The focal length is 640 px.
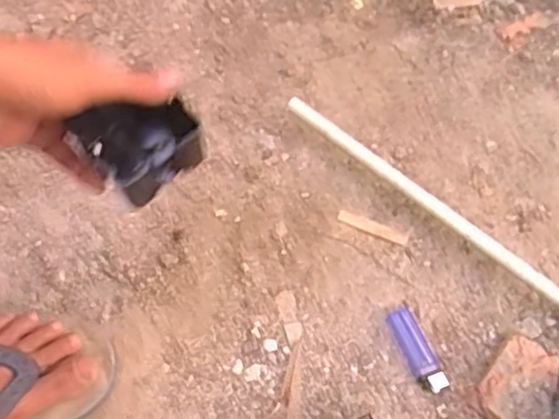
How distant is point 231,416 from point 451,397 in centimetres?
19.9

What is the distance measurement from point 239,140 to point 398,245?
0.208m

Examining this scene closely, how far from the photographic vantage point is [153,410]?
1.842 feet

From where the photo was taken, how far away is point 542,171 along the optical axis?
697 millimetres

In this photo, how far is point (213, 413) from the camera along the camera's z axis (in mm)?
571

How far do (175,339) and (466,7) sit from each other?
20.86 inches

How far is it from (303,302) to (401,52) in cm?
33.3

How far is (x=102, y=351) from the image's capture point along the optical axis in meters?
0.556

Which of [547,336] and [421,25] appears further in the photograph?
[421,25]

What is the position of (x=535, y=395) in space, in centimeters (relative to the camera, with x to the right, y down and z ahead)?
(21.9, 15.9, 55.3)

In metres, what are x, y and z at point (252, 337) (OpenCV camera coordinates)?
(-0.026, 0.121, 0.608)

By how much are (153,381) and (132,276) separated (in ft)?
0.344

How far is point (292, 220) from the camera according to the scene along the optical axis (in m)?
0.663

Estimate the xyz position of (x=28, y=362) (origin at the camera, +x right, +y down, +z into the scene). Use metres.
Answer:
(-0.211, 0.128, 0.535)

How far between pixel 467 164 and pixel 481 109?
0.077m

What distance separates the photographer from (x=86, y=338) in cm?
56.4

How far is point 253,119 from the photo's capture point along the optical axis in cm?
71.8

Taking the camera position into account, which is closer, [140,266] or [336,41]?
[140,266]

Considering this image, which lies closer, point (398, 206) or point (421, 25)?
point (398, 206)

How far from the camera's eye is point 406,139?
713 mm

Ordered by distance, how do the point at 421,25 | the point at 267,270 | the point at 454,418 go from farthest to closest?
the point at 421,25, the point at 267,270, the point at 454,418

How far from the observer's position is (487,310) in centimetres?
62.2

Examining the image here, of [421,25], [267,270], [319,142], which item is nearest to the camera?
[267,270]
